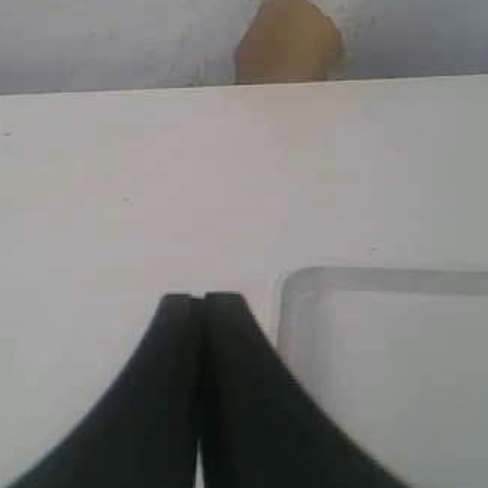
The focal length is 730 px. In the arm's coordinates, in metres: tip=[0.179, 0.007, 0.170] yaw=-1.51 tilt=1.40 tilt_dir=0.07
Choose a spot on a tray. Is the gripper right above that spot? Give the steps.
Tray: pixel (432, 288)
Going straight down, the gripper lands: below the image
Error right in the image ≈ 0.121 m
Error up in the image ≈ 0.229 m
Image right, in the arm's axes = (cos(yaw), sin(yaw)) = (cos(-1.51), sin(-1.51)) = (0.061, -0.998)
Image up, in the arm's axes = (-sin(yaw), cos(yaw)) = (0.998, 0.061)
Move = error right × image right + error up × image up = 0.121 × (0.061, -0.998) + 0.229 × (0.998, 0.061) = (0.236, -0.107) m
New position = tip + move = (0.179, 0.007) + (0.236, -0.107) = (0.415, -0.100) m
Length of the move = √(0.236² + (-0.107)²) = 0.259 m
Lined up (within 0.02 m)? 0.259 ≥ 0.02, so no
